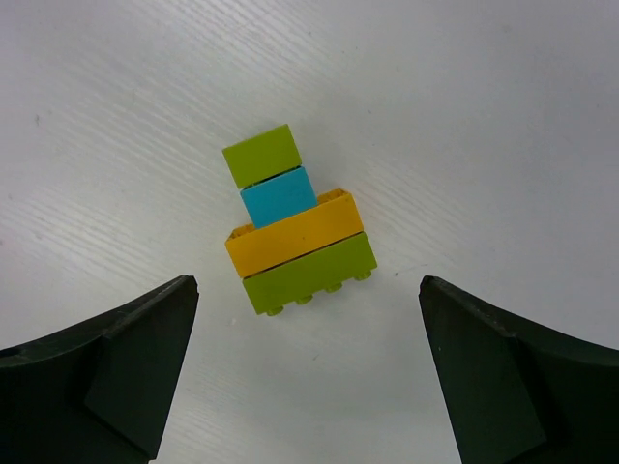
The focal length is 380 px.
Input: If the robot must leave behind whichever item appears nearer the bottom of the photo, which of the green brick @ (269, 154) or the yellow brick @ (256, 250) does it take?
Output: the green brick
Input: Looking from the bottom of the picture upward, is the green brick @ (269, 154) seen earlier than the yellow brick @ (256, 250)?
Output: no
